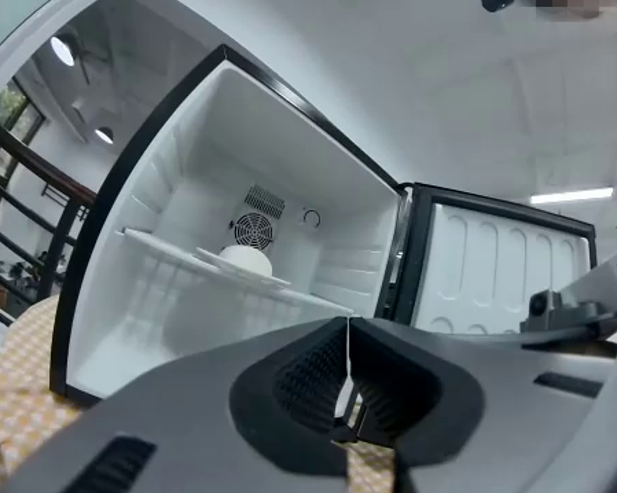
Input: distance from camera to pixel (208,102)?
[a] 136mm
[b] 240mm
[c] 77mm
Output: b
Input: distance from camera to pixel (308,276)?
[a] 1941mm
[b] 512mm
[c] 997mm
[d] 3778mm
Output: b
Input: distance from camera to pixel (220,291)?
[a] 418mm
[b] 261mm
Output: a
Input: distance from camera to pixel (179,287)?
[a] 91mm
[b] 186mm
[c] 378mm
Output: c
